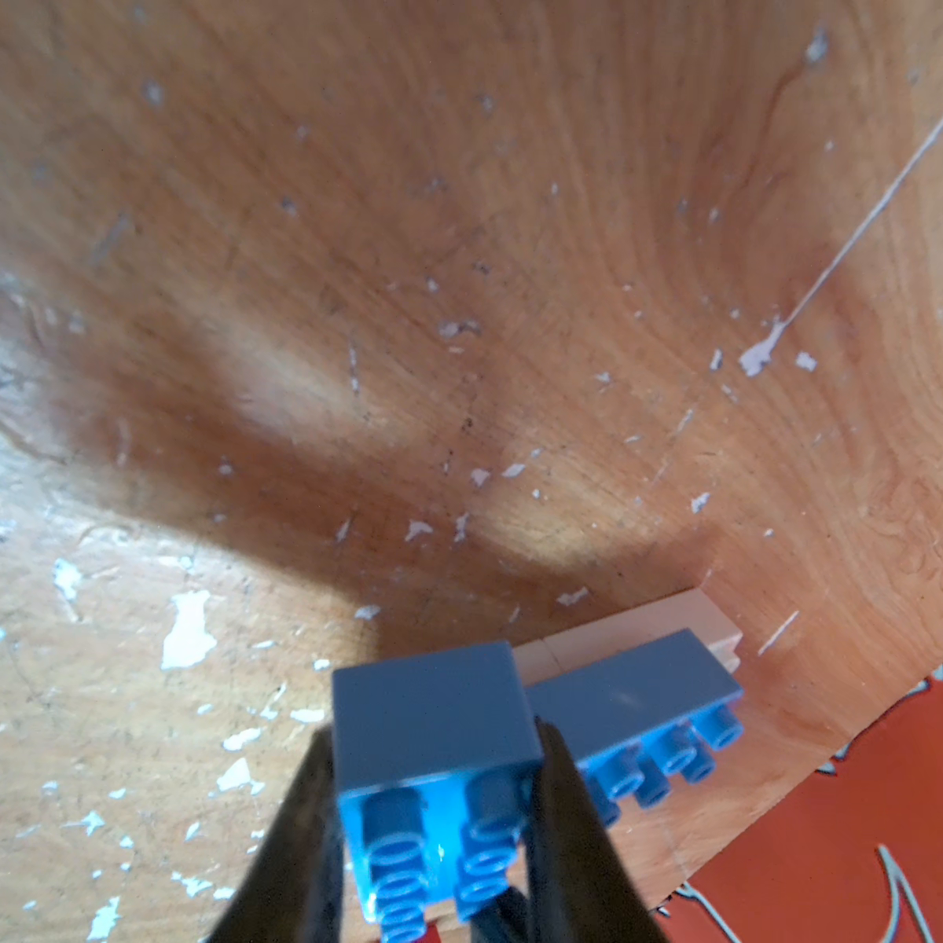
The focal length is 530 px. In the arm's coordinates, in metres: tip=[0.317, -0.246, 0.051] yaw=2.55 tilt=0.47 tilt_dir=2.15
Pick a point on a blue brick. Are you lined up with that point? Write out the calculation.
Blue brick: at (437, 741)
Going straight down, the gripper lands at: (417, 755)
Offset right in the picture ≈ 0.001 m
Offset up in the picture ≈ 0.015 m
Picture right, in the arm's axes = (cos(yaw), sin(yaw)) = (cos(2.55), sin(2.55)) = (-0.830, 0.558)
Picture up, in the arm's axes = (-sin(yaw), cos(yaw)) = (-0.558, -0.830)
Move = offset right × picture right + offset up × picture up = 0.001 × (-0.830, 0.558) + 0.015 × (-0.558, -0.830) = (-0.009, -0.012) m
New position = tip + move = (0.317, -0.246) + (-0.009, -0.012) = (0.308, -0.258) m
Distance to move = √((-0.009)² + (-0.012)²) = 0.015 m
Lined up (within 0.02 m)? 0.015 < 0.02, so yes
